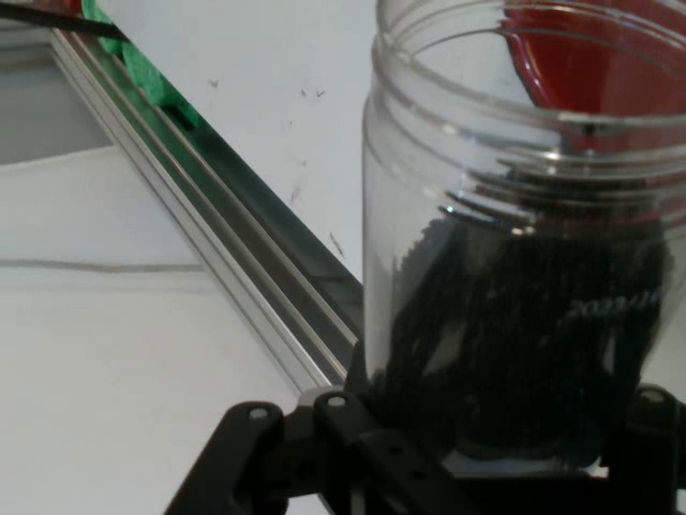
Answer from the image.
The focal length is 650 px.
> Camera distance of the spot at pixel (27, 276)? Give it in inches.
26.5 inches
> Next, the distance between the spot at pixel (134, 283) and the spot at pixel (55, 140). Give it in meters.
0.288 meters
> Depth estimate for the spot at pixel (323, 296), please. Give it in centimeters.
58.8 centimeters
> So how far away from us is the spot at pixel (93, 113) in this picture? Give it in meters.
0.866 meters
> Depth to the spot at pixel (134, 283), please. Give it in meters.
0.685 meters
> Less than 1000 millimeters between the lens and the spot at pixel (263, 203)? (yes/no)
Yes
